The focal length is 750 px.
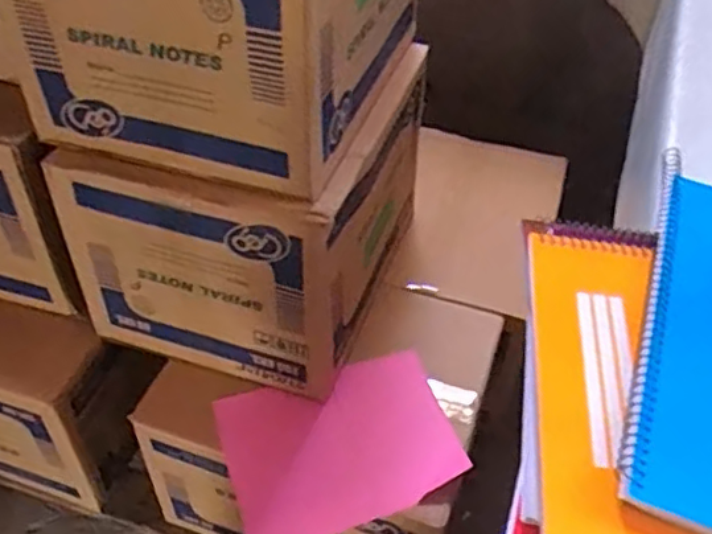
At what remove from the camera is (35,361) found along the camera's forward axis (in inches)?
40.59

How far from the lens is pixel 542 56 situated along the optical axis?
1.553 m

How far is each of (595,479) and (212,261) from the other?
55.6 cm

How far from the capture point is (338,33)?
70.5 cm

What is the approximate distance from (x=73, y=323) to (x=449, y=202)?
631mm

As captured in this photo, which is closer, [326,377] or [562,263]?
[562,263]

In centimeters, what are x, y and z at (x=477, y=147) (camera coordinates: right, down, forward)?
(21.3, -20.9, 131.1)

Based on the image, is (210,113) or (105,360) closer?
(210,113)

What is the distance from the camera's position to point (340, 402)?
3.042 ft

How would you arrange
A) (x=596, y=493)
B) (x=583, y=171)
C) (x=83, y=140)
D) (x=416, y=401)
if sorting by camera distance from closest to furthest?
(x=596, y=493), (x=83, y=140), (x=416, y=401), (x=583, y=171)

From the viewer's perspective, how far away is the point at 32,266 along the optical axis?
0.972 m

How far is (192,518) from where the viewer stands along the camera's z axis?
1.075m

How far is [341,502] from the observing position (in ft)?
2.828

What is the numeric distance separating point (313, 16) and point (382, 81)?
0.911ft

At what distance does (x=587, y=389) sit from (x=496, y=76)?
1290mm

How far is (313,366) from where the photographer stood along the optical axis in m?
0.904

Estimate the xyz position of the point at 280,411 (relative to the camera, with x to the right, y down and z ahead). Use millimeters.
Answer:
(-93, 178, 922)

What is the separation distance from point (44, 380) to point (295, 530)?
0.425m

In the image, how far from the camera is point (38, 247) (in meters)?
0.946

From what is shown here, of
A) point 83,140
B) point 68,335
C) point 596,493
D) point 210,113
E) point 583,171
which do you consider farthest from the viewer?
point 583,171

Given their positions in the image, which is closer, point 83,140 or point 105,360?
point 83,140

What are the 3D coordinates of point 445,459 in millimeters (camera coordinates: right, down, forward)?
(104, 223, 867)

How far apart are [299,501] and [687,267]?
0.568 metres
